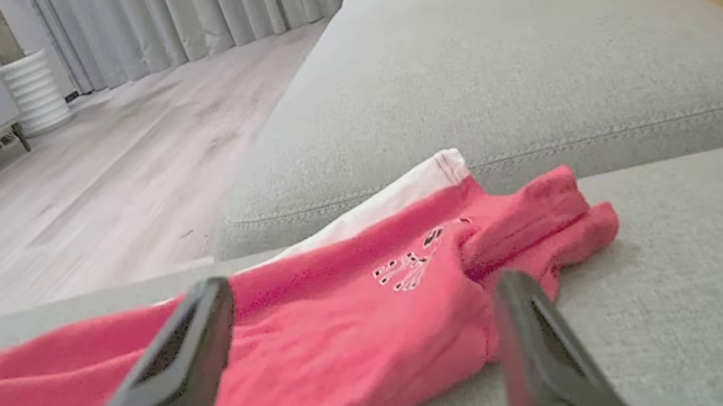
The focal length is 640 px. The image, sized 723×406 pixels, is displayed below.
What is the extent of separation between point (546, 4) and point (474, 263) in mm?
639

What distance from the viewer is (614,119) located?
523mm

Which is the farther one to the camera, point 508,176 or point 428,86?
point 428,86

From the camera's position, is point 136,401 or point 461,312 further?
point 461,312

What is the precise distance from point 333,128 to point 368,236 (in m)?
0.320

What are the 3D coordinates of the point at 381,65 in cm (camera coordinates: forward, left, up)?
(77.4, -2.4, 16.1)

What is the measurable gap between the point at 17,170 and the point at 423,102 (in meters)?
2.539

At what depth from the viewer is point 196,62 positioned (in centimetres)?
377.9

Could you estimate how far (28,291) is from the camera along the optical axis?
1.503 metres

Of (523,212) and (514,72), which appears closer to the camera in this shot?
(523,212)

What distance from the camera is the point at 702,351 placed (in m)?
0.218

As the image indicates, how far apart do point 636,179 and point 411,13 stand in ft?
2.296

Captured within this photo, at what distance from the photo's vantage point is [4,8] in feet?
11.375

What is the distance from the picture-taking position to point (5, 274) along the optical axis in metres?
1.644

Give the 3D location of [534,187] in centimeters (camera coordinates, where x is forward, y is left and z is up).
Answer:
(27.7, -7.4, 0.6)

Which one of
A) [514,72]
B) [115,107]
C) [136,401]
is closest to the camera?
[136,401]

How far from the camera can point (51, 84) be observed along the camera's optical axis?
127.08 inches

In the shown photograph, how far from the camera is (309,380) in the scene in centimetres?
23.7

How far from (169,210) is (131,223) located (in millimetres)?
113

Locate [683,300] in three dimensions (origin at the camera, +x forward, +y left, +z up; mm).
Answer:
(243, -122, -37)

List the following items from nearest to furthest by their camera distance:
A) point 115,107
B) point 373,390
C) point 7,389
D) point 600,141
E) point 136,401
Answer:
point 136,401 → point 373,390 → point 7,389 → point 600,141 → point 115,107

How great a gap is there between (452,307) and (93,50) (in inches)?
159.23

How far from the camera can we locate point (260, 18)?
368.9 centimetres
